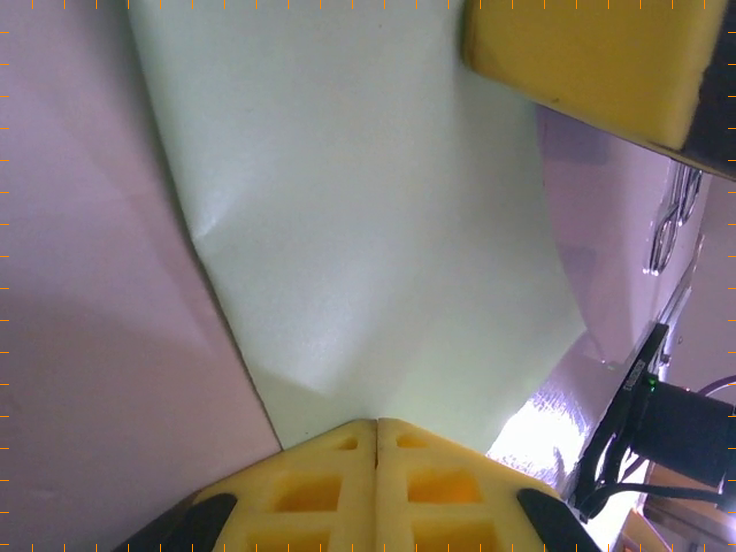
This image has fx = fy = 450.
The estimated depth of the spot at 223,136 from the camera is 5.6 cm.
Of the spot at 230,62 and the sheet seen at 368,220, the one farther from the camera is the sheet seen at 368,220.
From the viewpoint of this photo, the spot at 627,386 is 34.4 cm away.
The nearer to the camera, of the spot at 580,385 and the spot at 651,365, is the spot at 580,385.
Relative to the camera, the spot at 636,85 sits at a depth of 7.0 cm.
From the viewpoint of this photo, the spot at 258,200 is 6.2 cm away.
